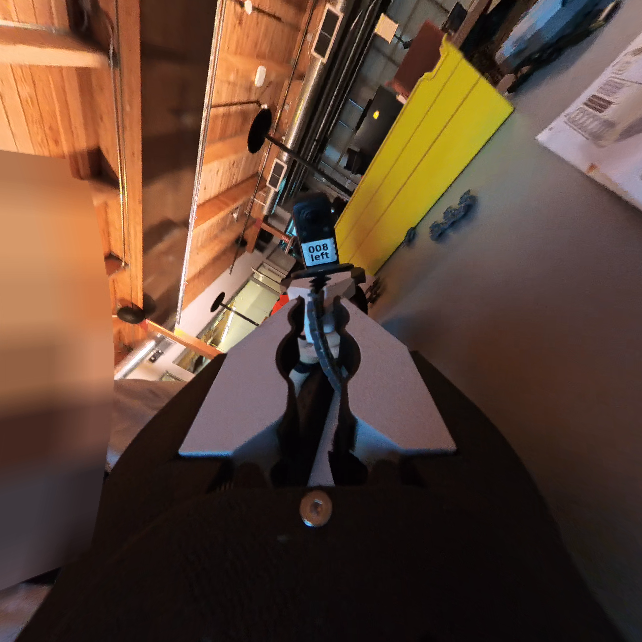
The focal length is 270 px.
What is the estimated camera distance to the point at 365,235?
41.6 centimetres

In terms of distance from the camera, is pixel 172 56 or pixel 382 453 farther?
pixel 172 56

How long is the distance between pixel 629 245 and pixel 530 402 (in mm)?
69

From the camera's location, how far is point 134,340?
16.249 feet

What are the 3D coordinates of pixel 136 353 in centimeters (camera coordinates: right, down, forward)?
(-307.3, 53.9, 449.6)

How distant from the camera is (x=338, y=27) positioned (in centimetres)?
458.9

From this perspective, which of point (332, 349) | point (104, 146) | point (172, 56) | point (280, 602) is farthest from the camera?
point (104, 146)

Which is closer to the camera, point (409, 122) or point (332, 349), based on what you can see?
point (332, 349)

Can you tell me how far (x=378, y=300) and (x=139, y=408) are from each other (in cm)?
37.5

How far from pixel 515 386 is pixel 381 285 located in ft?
0.980

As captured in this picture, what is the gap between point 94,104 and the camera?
2.631 meters

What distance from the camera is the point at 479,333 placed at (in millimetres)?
149

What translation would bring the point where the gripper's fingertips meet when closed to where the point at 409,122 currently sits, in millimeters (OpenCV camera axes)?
(103, -214, 155)

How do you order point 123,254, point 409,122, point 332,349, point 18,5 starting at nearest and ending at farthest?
point 332,349, point 409,122, point 18,5, point 123,254

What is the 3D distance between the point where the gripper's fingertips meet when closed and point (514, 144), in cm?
24.2

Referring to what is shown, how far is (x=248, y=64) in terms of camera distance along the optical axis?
4.045m

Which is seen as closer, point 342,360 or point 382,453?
point 382,453

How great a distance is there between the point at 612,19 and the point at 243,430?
37.4 centimetres

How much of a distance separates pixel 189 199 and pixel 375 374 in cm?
450.5

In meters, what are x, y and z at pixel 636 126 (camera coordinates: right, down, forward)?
(0.129, -0.079, 0.110)

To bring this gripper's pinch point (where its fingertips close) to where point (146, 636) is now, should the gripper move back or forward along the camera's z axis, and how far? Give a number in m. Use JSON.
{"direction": "back", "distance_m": 0.116}

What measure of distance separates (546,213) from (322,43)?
6530 millimetres

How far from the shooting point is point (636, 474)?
6.8 cm

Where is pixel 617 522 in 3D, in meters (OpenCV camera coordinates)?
(0.073, 0.050, 0.067)

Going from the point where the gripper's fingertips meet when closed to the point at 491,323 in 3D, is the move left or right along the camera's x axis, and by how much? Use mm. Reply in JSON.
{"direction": "right", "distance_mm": 93}

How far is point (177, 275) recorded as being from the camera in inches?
177.59

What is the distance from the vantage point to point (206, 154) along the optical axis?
4250 millimetres
